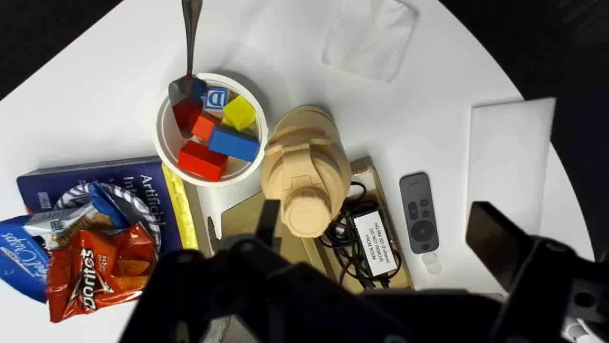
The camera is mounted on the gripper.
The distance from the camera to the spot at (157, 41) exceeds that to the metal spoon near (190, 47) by 4 inches.
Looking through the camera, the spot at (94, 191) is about 18 inches away.
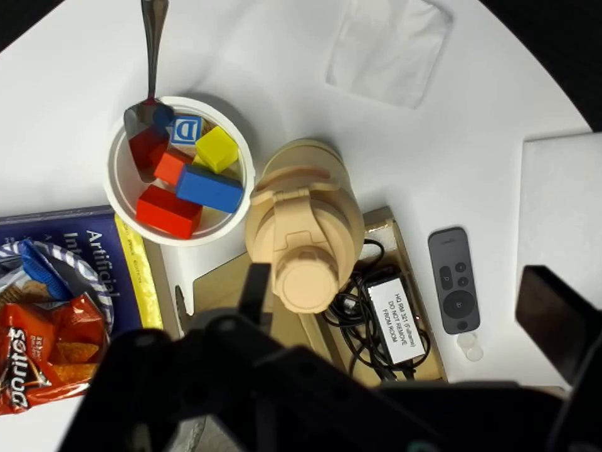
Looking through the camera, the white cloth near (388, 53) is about 19 inches away.
